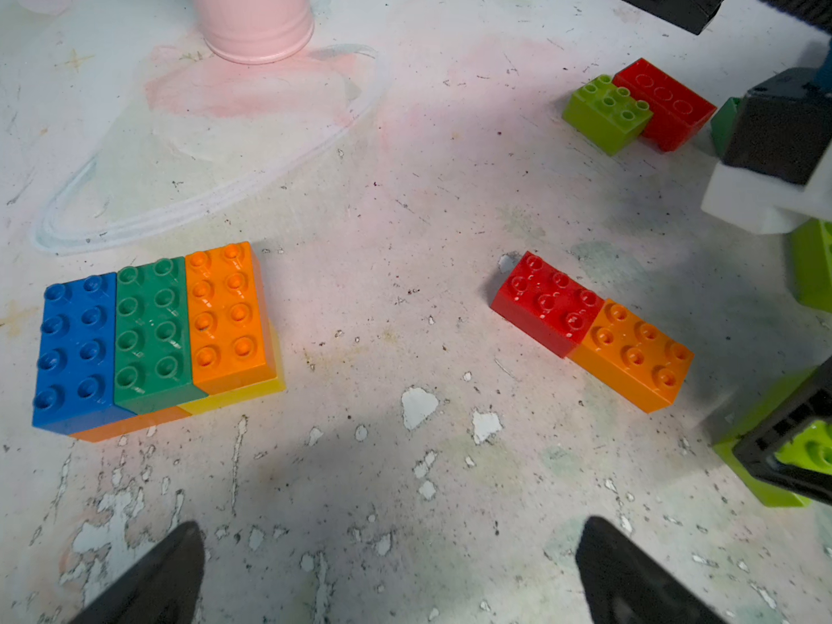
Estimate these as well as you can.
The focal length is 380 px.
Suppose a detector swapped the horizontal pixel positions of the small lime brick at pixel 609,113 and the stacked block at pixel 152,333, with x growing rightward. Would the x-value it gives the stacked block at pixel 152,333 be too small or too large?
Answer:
Too large.
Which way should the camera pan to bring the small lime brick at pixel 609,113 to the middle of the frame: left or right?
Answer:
Right.
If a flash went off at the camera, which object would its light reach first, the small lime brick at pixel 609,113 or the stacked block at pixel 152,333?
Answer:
The stacked block.
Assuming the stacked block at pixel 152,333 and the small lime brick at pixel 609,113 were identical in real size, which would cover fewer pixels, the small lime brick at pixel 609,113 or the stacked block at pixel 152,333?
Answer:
The small lime brick.
